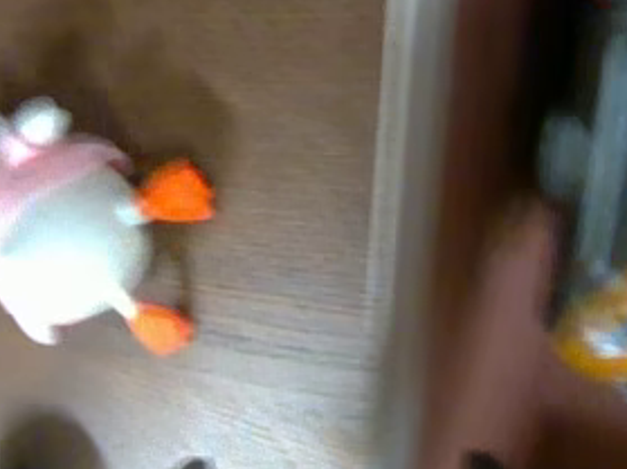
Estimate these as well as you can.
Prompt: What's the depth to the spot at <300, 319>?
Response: 21.7cm

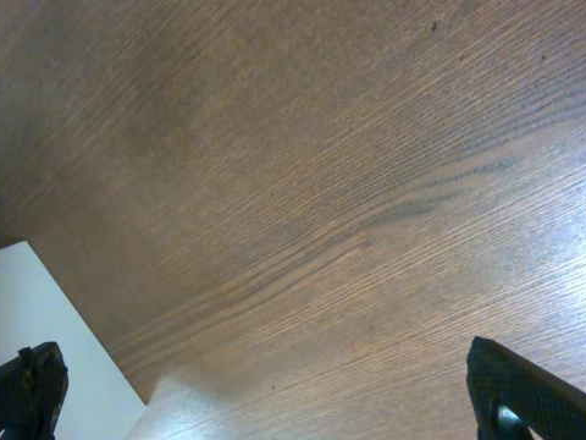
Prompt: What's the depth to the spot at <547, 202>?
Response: 24.8cm

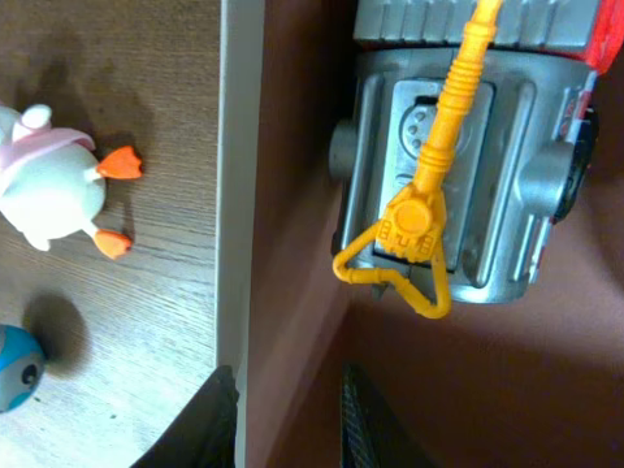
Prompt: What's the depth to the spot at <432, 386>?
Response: 17.1cm

